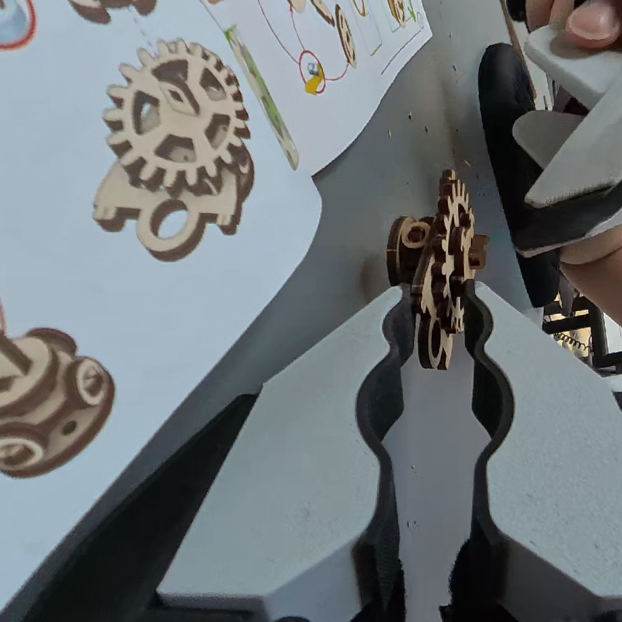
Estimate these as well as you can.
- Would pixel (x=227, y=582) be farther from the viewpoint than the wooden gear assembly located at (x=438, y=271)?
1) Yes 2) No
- 2) No
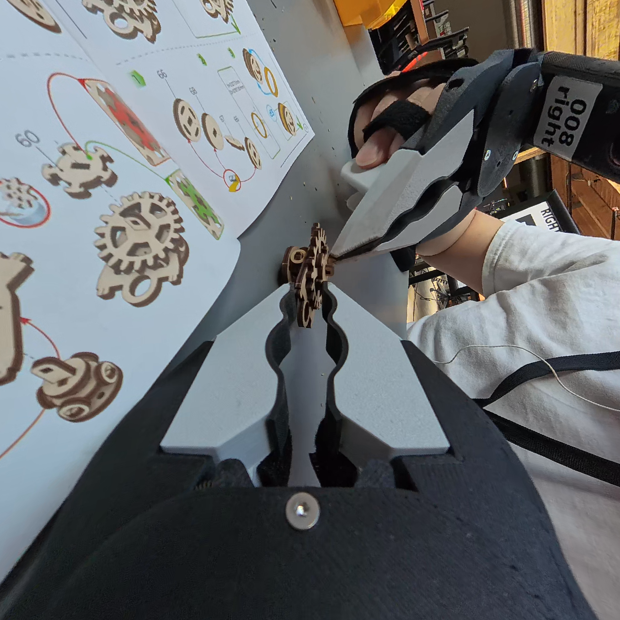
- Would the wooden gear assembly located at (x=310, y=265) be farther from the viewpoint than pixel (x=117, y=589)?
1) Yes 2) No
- 1) Yes
